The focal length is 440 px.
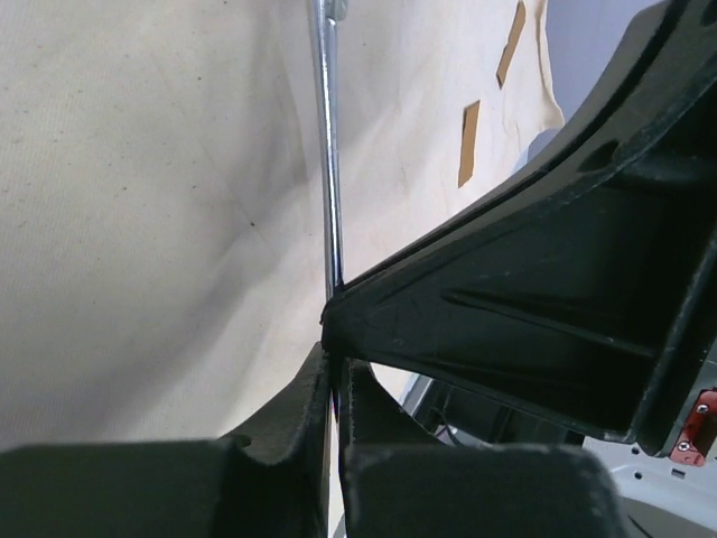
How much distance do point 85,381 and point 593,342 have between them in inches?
5.13

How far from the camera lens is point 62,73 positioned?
0.089m

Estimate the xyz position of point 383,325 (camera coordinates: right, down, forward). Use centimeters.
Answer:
(0.5, 1.4, 11.6)

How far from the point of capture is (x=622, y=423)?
0.101 m

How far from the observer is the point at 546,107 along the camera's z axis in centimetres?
45.7

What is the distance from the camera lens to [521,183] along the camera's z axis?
111mm

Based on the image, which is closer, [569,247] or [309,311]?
[569,247]

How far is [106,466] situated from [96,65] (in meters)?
0.095

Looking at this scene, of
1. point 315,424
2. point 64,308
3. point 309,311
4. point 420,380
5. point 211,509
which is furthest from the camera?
point 420,380

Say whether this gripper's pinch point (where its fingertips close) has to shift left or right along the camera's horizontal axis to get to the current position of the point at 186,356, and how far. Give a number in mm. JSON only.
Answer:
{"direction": "left", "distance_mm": 51}

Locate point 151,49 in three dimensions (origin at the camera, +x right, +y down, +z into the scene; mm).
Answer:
(-51, -53, 103)

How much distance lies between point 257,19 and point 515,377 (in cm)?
12.4

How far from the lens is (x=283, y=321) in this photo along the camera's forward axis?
18.5 cm

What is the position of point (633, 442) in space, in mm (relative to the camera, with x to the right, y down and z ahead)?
(63, 40, 101)

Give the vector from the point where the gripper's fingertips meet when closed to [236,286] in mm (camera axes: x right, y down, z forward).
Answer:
(-37, -20, 5)

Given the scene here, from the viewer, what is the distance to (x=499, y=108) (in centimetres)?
34.7

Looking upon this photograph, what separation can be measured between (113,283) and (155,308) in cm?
1.6

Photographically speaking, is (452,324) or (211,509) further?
(452,324)

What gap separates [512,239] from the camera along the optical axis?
0.101 m

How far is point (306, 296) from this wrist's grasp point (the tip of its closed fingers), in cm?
5.1

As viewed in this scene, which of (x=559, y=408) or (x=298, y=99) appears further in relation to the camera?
(x=298, y=99)

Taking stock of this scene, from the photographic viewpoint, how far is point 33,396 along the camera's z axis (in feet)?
0.342

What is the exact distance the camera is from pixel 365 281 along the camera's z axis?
0.119m

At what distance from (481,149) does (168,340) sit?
11.07 inches

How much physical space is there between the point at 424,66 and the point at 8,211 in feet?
0.630

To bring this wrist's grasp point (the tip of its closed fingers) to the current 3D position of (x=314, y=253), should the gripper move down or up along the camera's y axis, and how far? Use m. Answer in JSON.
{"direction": "up", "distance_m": 0.033}

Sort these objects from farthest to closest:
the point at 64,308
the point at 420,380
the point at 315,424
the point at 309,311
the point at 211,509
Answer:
the point at 420,380 > the point at 309,311 > the point at 64,308 > the point at 315,424 > the point at 211,509
